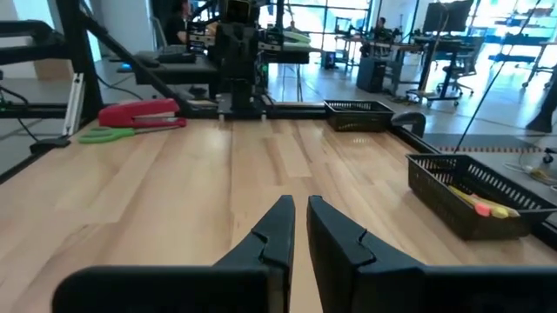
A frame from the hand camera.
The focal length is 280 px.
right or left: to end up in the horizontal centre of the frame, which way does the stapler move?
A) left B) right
B
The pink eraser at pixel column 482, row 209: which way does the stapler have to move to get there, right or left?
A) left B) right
B
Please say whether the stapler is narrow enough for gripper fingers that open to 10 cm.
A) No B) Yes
B
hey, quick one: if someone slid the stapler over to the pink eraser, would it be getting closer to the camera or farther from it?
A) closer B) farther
A
